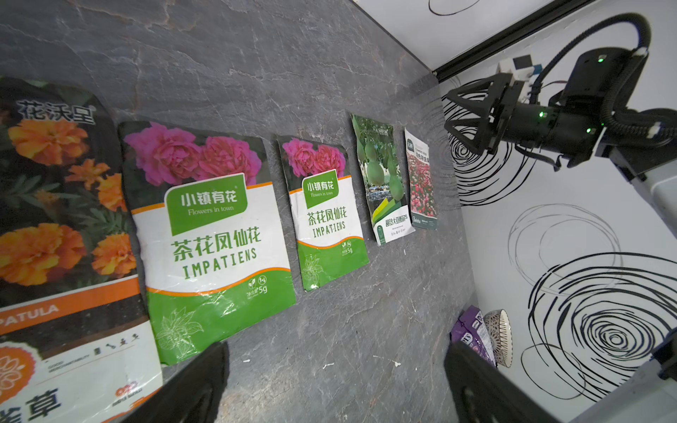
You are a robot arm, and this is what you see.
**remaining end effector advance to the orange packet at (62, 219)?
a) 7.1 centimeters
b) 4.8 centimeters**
b

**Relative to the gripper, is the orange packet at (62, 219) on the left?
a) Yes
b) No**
a

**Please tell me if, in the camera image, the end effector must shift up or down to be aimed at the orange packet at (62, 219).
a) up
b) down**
a

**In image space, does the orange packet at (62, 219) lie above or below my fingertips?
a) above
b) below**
a

